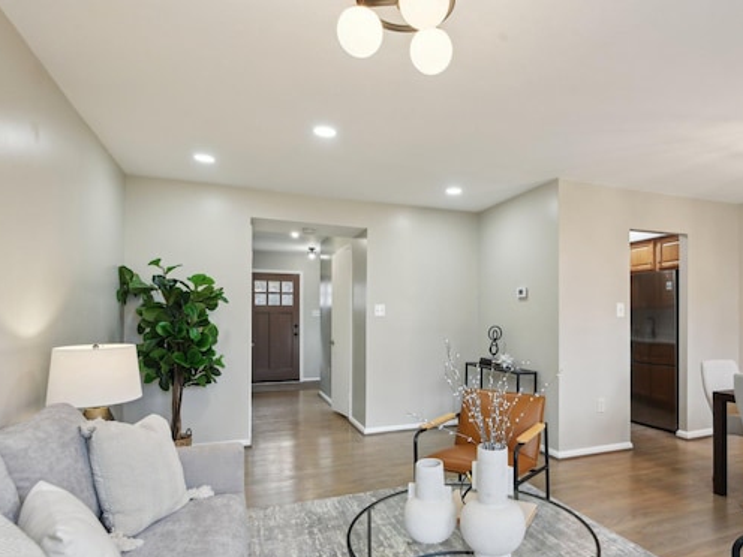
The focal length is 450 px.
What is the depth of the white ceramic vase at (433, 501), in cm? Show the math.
Opposite edges: (430, 458), (430, 545)
Physical span: about 31.7 cm
Apparent span = 545 - 458 = 87 px
Distance = focal length * physical span / apparent span = 450 * 31.7 / 87 = 164.0 cm
